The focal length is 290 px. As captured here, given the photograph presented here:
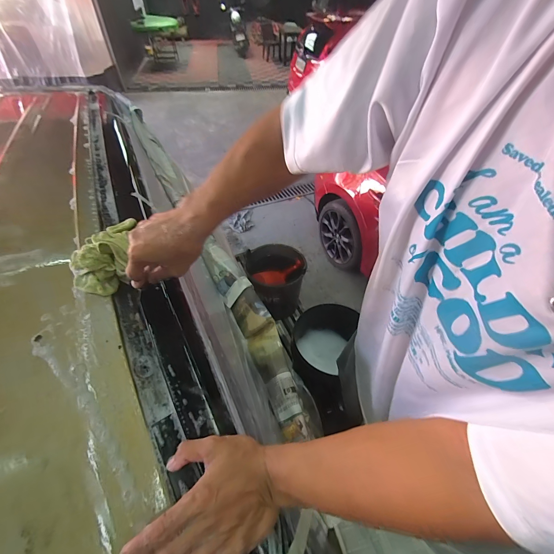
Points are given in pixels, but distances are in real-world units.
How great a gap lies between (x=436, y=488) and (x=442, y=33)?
316 mm

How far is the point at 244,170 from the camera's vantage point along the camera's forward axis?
35.7 centimetres

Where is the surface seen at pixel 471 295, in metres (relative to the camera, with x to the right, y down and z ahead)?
(0.140, 0.013, 0.206)

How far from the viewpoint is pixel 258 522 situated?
0.299 metres

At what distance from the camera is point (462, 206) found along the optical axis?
197 mm

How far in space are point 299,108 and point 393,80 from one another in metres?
0.129

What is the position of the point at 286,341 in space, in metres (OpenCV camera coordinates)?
(0.045, 0.307, 1.362)

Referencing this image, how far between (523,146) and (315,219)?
2.748 m

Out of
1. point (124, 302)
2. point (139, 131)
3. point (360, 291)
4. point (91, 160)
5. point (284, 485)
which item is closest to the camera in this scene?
point (284, 485)

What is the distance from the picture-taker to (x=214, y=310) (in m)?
0.668

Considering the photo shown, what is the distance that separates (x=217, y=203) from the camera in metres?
0.354

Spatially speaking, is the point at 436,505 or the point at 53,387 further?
the point at 53,387

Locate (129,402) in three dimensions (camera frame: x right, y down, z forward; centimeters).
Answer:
(-18.8, 16.0, 36.4)

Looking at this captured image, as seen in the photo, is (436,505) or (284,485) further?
(284,485)

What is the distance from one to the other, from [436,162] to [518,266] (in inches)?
3.64

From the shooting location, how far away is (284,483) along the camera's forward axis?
298mm

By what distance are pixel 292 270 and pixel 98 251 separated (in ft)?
3.433

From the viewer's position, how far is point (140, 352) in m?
0.410

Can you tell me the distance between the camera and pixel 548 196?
0.144 metres

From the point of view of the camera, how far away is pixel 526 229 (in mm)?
157

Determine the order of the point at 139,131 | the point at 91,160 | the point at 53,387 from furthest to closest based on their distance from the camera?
the point at 139,131 > the point at 91,160 > the point at 53,387

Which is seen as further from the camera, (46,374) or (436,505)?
(46,374)

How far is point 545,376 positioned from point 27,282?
2.051ft
